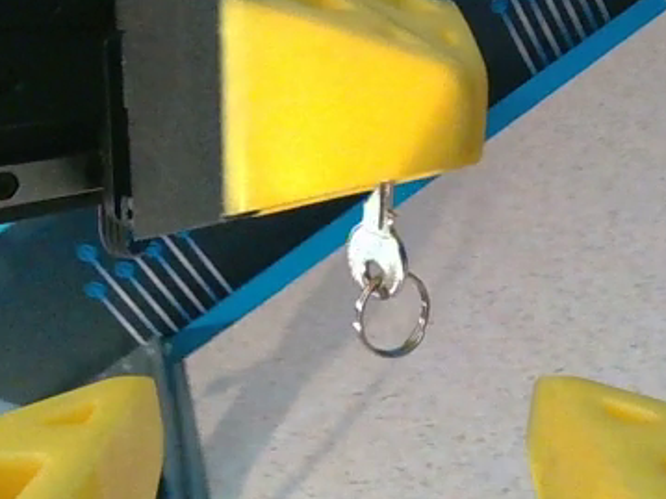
What is the current distance between the fingertips and the key at <373, 242>? (Unit: centimetres) Round it. Format: JSON
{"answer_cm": 4}
